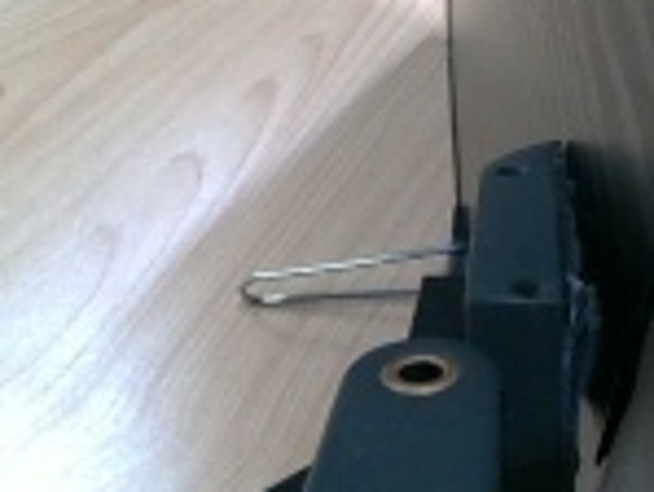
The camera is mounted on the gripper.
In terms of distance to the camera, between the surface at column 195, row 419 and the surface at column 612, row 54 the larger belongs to the surface at column 195, row 419.
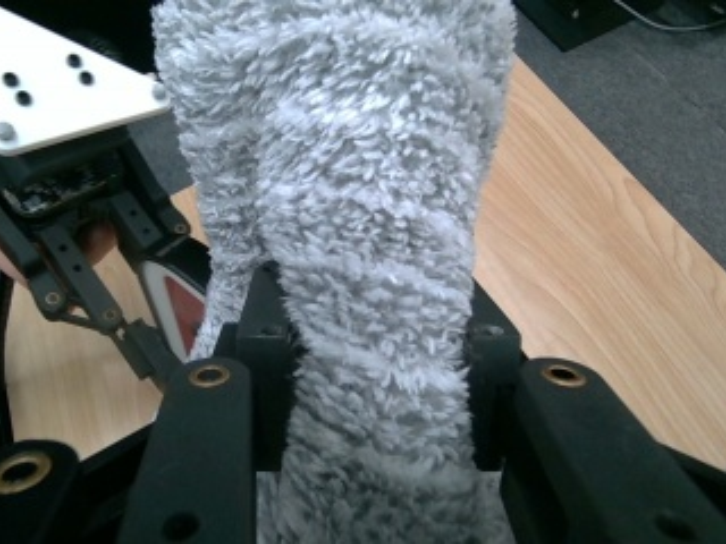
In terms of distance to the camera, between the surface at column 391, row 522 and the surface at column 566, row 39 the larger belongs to the surface at column 566, row 39.
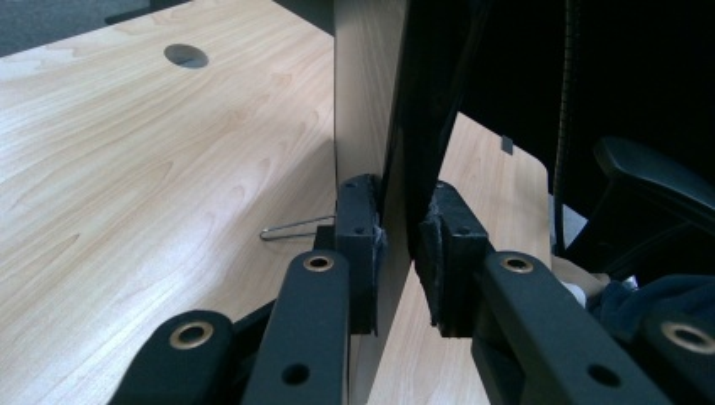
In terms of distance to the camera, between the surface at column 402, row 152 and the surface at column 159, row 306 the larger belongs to the surface at column 159, row 306.
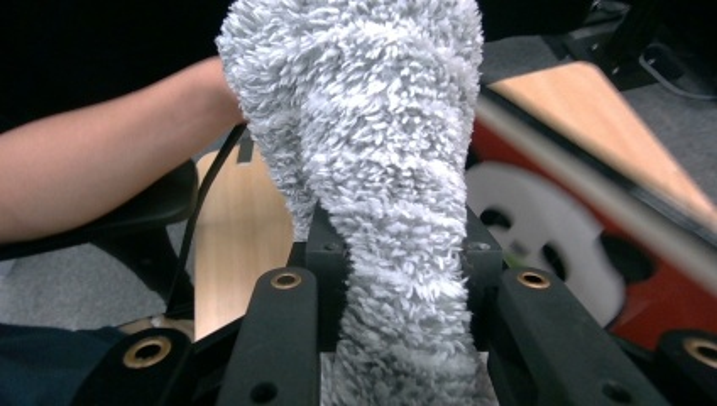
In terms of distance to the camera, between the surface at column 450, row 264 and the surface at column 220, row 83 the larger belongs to the surface at column 220, row 83.
